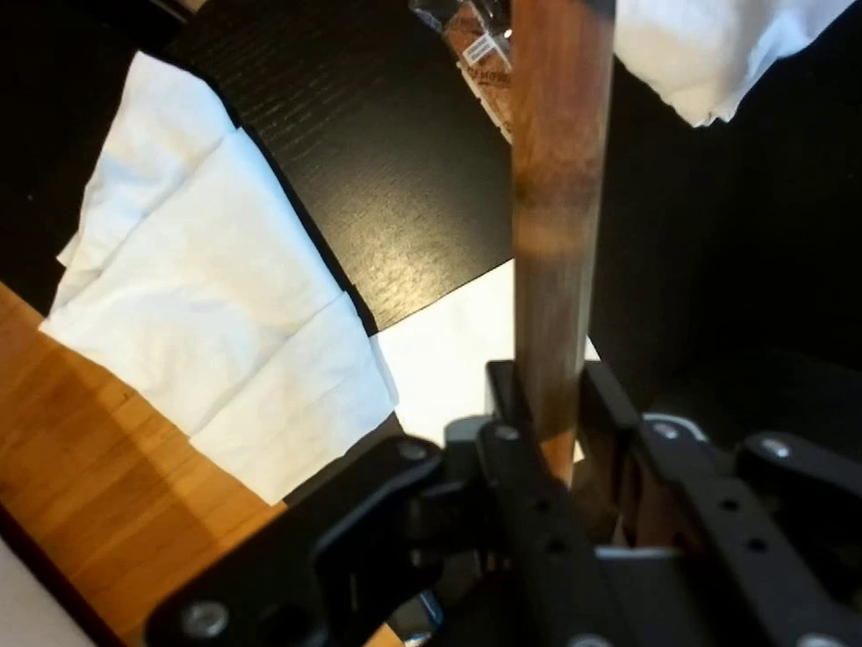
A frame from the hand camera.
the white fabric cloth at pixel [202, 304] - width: 29.0 cm.
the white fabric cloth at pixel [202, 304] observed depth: 52.6 cm.
